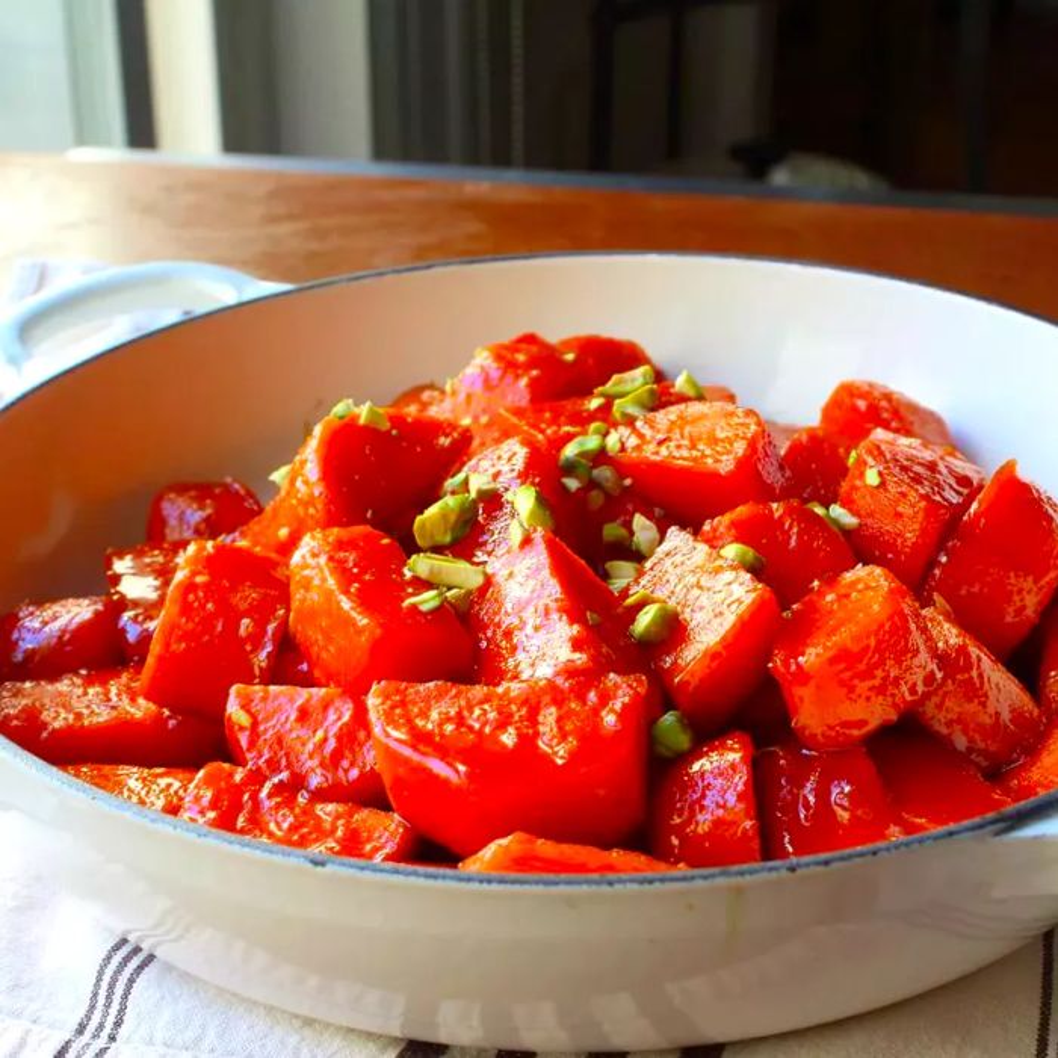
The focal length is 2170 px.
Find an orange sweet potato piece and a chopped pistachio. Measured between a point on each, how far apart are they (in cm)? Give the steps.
Orange sweet potato piece: at (516, 759), depth ≈ 39.6 cm
Chopped pistachio: at (446, 570), depth ≈ 45.9 cm
Gap across the image ≈ 3.7 cm
Depth gap = 45.9 − 39.6 = 6.3 cm
Distance = √(gap across the image² + depth gap²) = √(3.7² + 6.3²) = 7.3 cm
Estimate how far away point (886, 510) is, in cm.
47.7
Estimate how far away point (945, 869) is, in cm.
36.0
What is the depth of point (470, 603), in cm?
45.6
